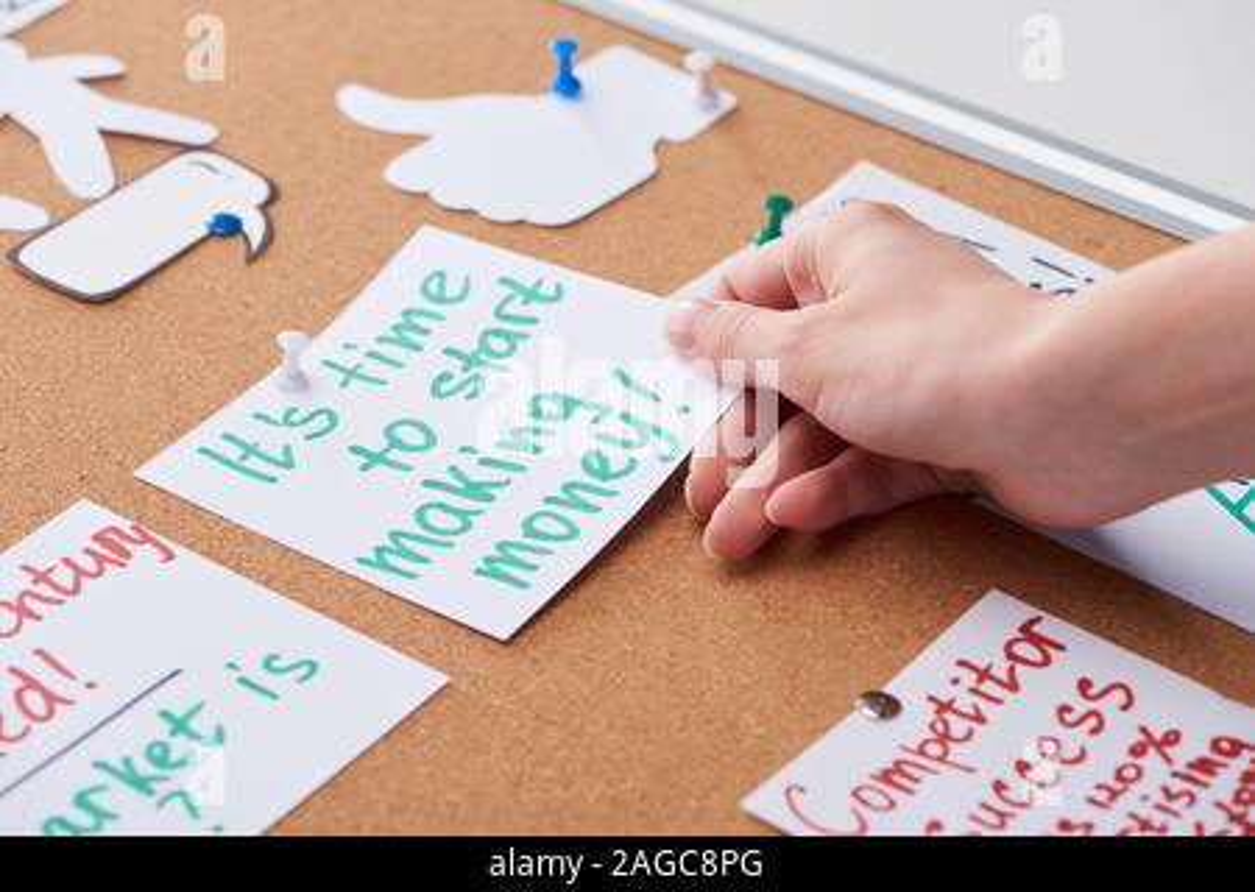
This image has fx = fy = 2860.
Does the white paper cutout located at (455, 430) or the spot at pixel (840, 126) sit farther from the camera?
The spot at pixel (840, 126)
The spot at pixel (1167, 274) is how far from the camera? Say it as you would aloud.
Six hundred fifty-five millimetres
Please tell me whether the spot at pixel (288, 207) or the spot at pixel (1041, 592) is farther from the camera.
The spot at pixel (288, 207)
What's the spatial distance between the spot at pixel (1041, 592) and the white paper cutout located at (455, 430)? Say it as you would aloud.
One hundred fifty-eight millimetres
